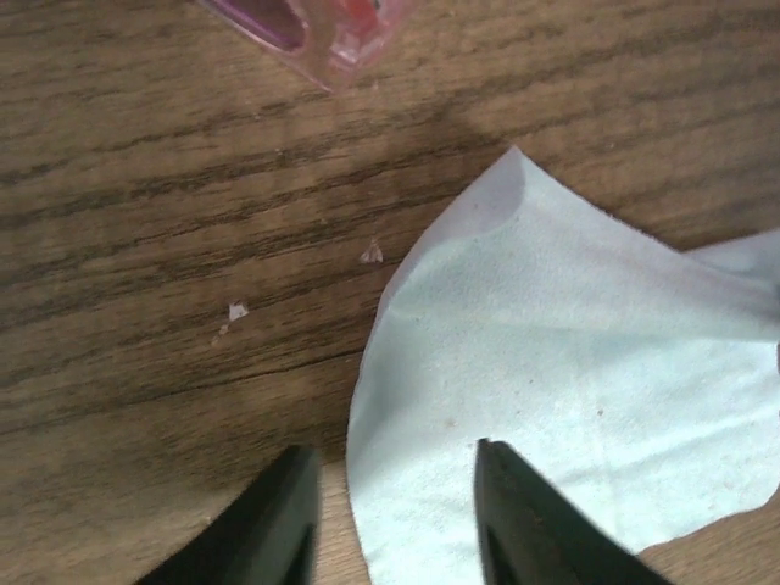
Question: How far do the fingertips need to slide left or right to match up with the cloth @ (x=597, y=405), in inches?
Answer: 2.2 right

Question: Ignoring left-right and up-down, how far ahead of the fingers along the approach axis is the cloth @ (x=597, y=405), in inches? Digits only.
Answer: 1.4

